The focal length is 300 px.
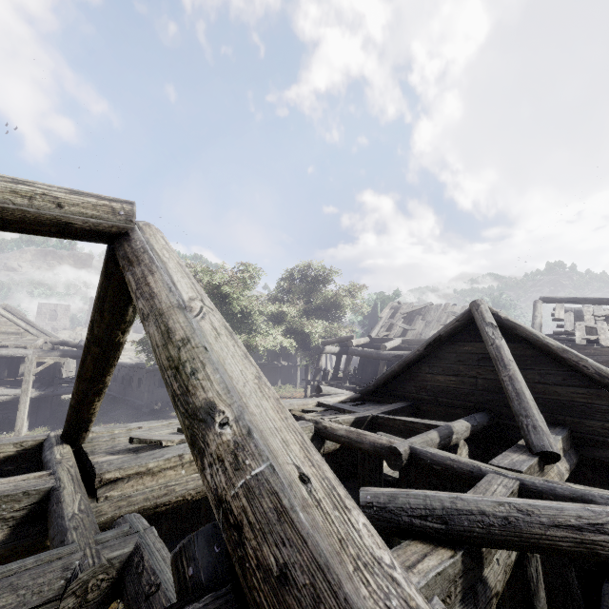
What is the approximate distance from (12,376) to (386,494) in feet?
99.7

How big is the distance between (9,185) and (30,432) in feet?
74.7

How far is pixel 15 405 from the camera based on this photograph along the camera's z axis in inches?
760

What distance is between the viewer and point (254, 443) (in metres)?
1.13

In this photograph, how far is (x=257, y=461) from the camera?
108 cm

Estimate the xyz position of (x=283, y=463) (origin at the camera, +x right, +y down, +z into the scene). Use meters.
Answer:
(-0.08, 0.56, 1.08)

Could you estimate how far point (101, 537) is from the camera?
115 inches

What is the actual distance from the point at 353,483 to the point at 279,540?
37.8ft

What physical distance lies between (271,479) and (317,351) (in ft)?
63.4

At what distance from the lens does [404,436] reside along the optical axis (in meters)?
7.79

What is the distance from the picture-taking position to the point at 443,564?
270 centimetres

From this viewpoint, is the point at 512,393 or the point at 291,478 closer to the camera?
the point at 291,478

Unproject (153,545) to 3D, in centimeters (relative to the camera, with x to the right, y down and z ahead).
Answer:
(-138, 221, 279)

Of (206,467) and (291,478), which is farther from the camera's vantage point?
(206,467)

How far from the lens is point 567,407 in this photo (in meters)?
7.44

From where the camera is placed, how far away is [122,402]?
26.3m

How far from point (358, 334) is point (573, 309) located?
2311 centimetres

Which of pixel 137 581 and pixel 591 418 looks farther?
pixel 591 418

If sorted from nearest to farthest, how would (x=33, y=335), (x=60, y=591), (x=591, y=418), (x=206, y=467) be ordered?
1. (x=206, y=467)
2. (x=60, y=591)
3. (x=591, y=418)
4. (x=33, y=335)

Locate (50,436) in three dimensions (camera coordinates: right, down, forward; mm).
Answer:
(-4850, 2521, 5824)

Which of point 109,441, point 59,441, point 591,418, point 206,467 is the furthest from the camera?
point 591,418

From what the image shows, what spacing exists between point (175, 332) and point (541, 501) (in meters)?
3.81

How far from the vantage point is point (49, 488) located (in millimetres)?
3986
